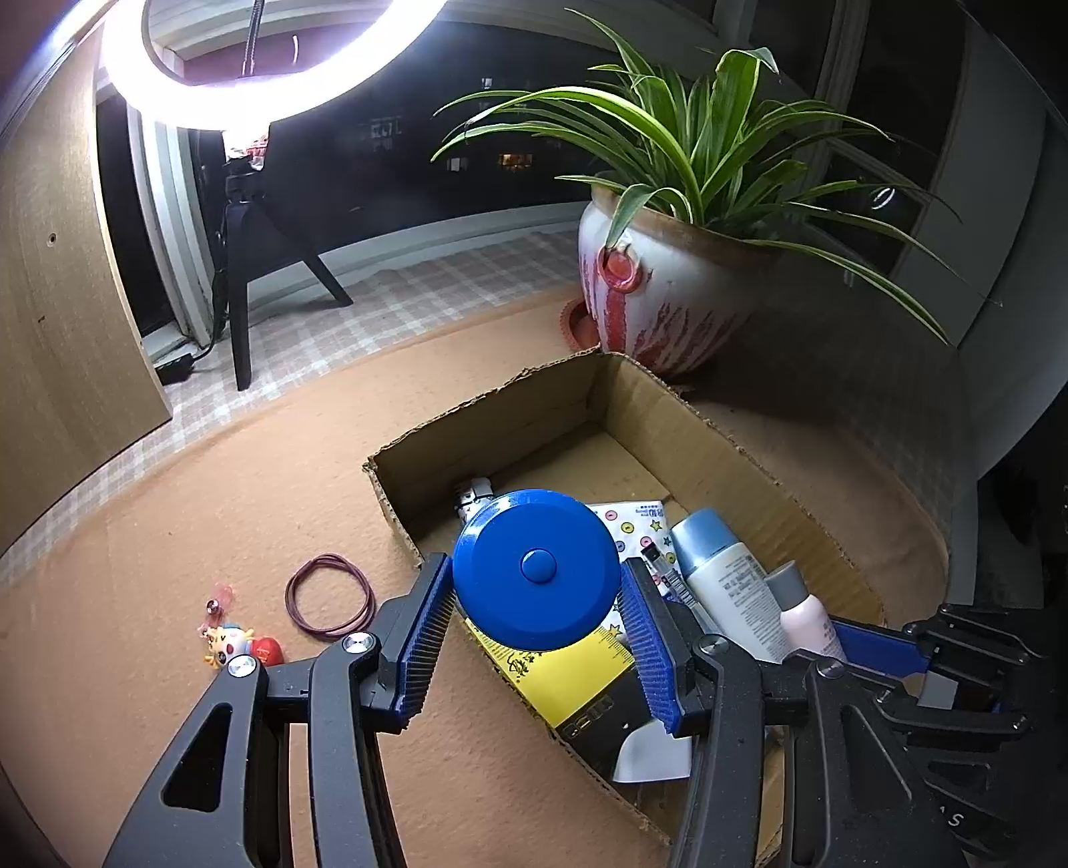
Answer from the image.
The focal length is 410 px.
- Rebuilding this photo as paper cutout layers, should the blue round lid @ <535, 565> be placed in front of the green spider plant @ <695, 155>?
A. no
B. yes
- B. yes
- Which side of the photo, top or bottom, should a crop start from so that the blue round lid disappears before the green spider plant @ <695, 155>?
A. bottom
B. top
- A. bottom
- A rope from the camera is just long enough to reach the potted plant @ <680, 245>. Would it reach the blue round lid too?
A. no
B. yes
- B. yes
